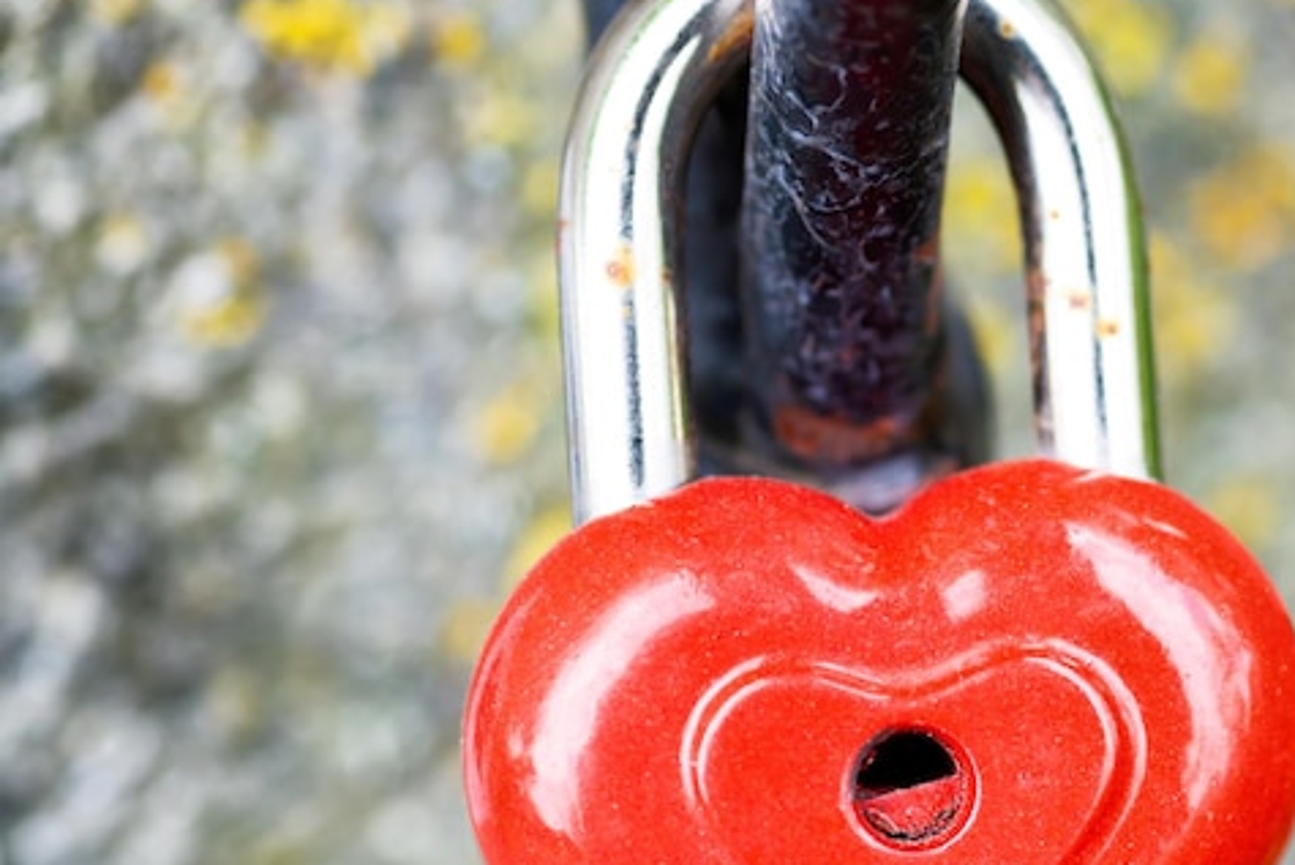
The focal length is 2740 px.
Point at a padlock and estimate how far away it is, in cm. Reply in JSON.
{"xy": [881, 675], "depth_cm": 16.2}
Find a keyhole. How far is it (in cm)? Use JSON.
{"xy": [911, 789], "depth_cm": 16.3}
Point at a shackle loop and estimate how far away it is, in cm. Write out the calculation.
Pixel: (650, 200)
Endpoints: (557, 222), (1140, 222)
Size in the image = 1140 - 557 = 583 px
True size ≈ 3.5 cm
Distance from the camera = focal length · true size / size in the image = 2740 · 3.5 / 583 = 16.4 cm
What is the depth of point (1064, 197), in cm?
17.2
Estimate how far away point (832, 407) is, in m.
0.18
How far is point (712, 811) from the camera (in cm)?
15.9
